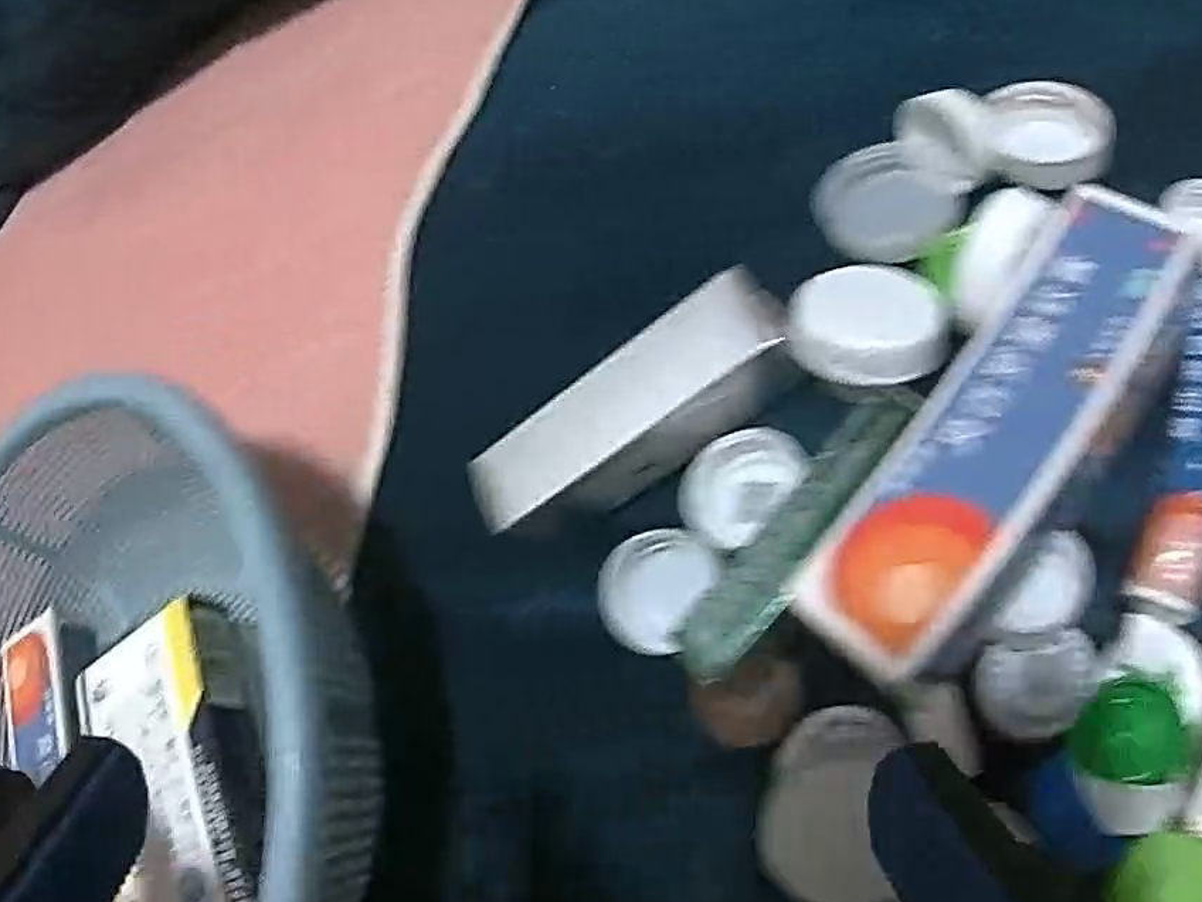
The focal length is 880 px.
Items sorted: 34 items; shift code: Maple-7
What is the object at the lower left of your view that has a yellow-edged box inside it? It is a blue-grey basket with mesh-like sides.
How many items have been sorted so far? 34 items
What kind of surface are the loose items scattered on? They are lying on a dark blue surface that looks like fabric.
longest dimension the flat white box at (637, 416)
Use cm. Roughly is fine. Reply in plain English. Physically, the flat white box at (637, 416) is about 10cm in length.
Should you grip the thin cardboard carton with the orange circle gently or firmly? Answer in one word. Gently
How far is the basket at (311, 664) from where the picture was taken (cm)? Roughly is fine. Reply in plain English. The basket at (311, 664) sits 20cm from the camera.
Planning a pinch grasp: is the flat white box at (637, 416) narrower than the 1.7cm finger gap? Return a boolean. False
